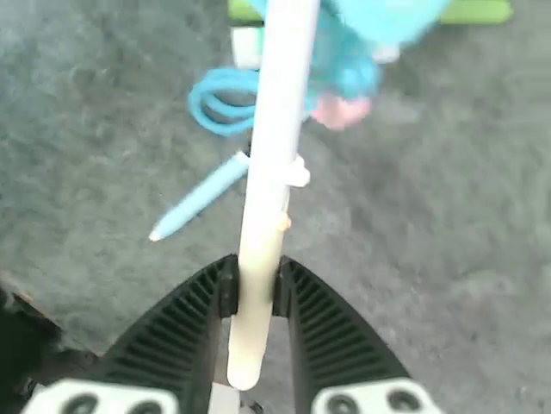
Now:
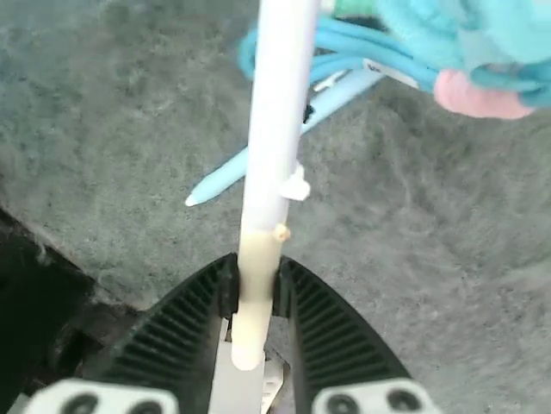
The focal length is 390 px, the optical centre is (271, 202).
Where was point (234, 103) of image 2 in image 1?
[189, 144]
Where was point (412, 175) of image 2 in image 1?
[347, 196]
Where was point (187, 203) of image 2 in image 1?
[152, 238]
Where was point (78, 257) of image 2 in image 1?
[46, 302]
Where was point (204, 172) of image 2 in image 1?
[167, 209]
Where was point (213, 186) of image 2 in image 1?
[174, 220]
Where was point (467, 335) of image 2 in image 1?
[429, 354]
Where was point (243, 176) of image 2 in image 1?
[201, 210]
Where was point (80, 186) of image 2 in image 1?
[52, 231]
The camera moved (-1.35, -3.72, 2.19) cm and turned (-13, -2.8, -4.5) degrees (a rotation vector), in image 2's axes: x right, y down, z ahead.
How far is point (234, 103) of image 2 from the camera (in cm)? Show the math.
Match in image 1: (189, 144)
Lens distortion: small
Corrected for the turn = (189, 144) rotated by (13, 2.8, 4.5) degrees = (213, 44)
Parallax in y = 44 - 103 = -59 px
Pixels from centre = 44 - 202 = -158 px
Depth = (focal length × move down - pixels from centre × move ahead) / parallax = (390 × (-3.72) - (-158) × 2.19) / (-59) = (-1450.8 - (-346.02)) / (-59) = -1104.78 / (-59) = 18.7 cm
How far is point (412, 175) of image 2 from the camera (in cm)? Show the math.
Match in image 1: (347, 196)
Lens distortion: small
Corrected for the turn = (347, 196) rotated by (13, 2.8, 4.5) degrees = (373, 112)
Parallax in y = 112 - 175 = -63 px
Pixels from centre = 112 - 202 = -90 px
Depth = (focal length × move down - pixels from centre × move ahead) / parallax = (390 × (-3.72) - (-90) × 2.19) / (-63) = (-1450.8 - (-197.1)) / (-63) = -1253.7 / (-63) = 19.9 cm
